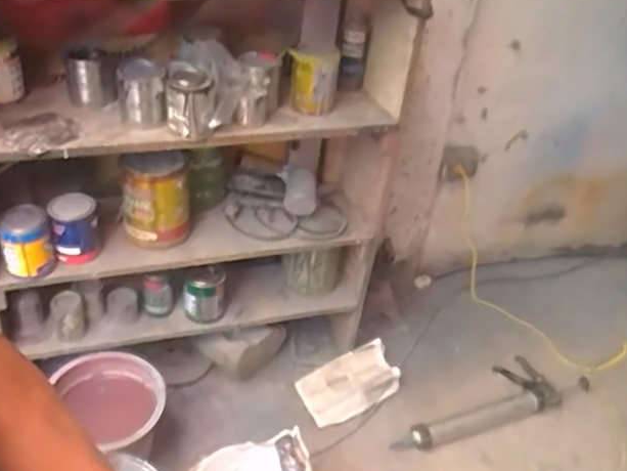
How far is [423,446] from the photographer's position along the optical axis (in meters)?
1.583

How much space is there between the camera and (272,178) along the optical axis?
162.2 cm

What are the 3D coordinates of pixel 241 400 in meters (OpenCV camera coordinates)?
(-0.183, 0.421, 1.601)

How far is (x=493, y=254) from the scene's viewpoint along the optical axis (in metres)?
2.255

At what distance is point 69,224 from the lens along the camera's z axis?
1300mm

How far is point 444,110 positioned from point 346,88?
407 mm

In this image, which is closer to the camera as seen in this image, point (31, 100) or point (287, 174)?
point (31, 100)

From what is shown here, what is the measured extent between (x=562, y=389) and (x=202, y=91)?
123.9 cm

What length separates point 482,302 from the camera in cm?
196.1

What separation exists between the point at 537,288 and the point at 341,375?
79.8 cm

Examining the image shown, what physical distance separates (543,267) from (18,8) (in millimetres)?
1754

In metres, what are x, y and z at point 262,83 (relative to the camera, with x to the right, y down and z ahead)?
(-0.108, -0.318, 1.318)

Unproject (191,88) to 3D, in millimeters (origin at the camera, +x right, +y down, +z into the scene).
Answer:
(-229, -276, 1176)

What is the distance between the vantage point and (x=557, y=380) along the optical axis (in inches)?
68.95

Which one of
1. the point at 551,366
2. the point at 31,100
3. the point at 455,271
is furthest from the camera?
the point at 455,271

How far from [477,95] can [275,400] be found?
1.024 meters

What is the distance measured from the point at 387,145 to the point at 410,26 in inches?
10.30

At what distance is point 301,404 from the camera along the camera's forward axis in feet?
5.403

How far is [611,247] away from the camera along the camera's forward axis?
2.226 m

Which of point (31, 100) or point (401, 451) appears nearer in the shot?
point (31, 100)

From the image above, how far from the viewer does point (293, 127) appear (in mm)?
1326

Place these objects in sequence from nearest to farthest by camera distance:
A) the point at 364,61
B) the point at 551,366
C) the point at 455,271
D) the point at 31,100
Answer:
the point at 31,100 → the point at 364,61 → the point at 551,366 → the point at 455,271
